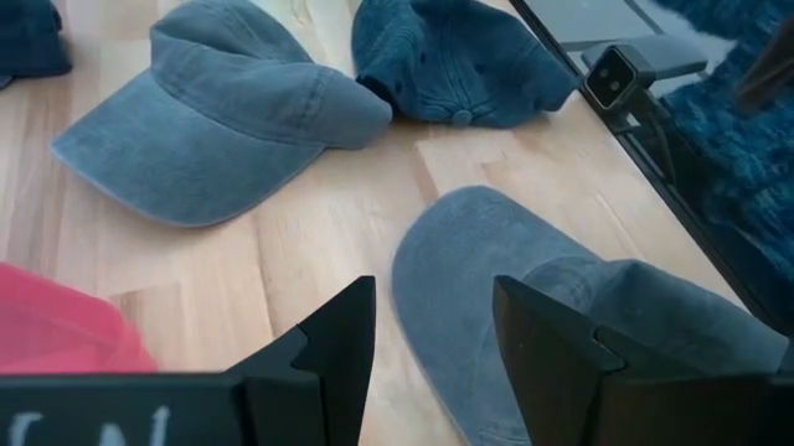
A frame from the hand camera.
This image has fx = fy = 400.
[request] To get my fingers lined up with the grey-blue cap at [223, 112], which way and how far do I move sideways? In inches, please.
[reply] 5.1 inches to the left.
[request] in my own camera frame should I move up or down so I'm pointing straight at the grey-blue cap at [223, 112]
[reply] Up.
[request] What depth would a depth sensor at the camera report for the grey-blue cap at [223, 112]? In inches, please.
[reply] 10.5 inches.
